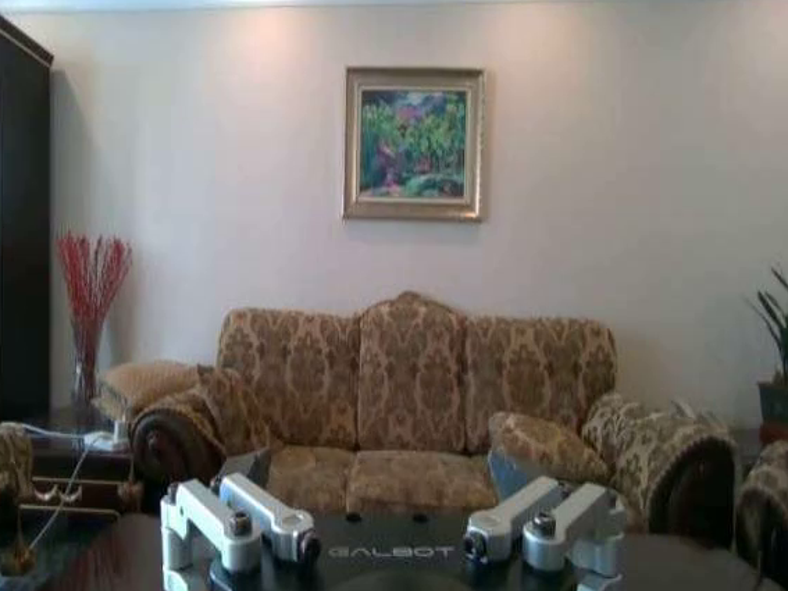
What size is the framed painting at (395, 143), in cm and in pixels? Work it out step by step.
True size ≈ 76.9 cm
Opposite edges: (346, 142), (481, 145)
Size in the image = sqrt((481 - 346)^2 + (145 - 142)^2) = 135 px
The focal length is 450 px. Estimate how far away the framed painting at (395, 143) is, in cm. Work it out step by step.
Distance = focal length * true size / size in the image = 450 * 76.9 / 135 = 256.3 cm
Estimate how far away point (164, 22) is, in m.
2.72
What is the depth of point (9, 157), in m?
2.44
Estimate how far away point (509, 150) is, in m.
2.58
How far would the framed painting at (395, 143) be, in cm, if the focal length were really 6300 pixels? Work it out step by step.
Distance = focal length * true size / size in the image = 6300 * 76.9 / 135 = 3588.7 cm
